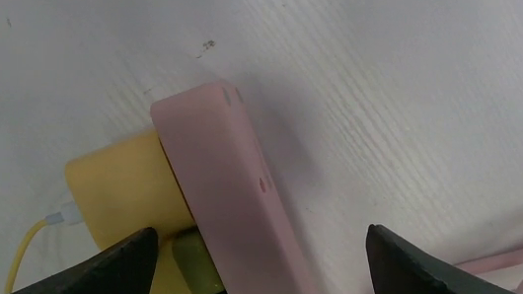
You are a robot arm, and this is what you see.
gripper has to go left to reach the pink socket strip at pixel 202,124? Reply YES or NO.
YES
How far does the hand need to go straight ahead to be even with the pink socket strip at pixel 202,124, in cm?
about 1.7 centimeters
